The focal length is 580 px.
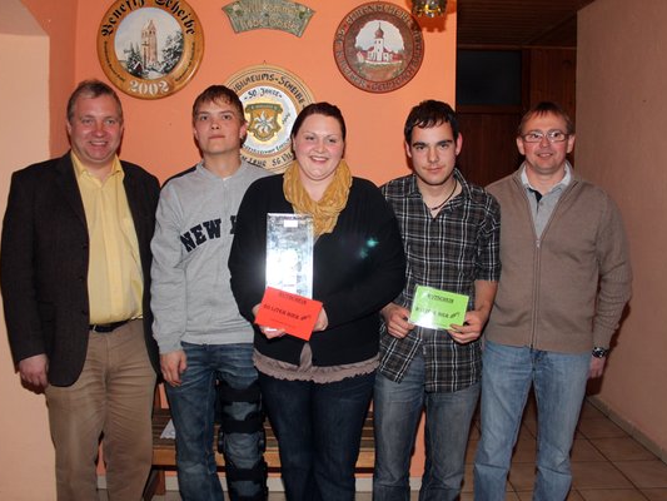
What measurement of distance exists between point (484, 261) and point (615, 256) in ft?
1.95

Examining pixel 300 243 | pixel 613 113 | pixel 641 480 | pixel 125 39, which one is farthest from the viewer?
pixel 613 113

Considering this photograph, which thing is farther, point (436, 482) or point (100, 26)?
point (100, 26)

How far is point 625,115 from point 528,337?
2513mm

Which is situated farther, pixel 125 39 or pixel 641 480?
pixel 641 480

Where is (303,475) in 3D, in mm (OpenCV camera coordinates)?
(-113, 843, 2189)

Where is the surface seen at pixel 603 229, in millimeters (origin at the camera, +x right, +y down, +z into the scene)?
(1126, -86, 2467)

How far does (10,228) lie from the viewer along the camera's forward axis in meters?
2.25

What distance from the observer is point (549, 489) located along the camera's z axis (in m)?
2.53

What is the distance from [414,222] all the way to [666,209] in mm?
2260

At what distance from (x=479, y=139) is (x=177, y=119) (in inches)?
170

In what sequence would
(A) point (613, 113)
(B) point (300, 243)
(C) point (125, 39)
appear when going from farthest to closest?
(A) point (613, 113)
(C) point (125, 39)
(B) point (300, 243)

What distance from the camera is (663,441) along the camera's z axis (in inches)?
147

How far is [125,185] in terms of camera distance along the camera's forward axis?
243cm

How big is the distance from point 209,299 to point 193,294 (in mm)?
70

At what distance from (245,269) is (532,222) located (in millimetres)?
1213

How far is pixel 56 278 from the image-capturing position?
2264mm

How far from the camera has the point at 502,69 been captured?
6.40m

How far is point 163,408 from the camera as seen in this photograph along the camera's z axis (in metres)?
3.13

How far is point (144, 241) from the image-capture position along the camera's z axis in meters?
2.41

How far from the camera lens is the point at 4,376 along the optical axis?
278 centimetres

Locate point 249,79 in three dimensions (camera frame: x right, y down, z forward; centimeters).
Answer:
(-44, -89, 302)

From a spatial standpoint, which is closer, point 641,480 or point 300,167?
point 300,167
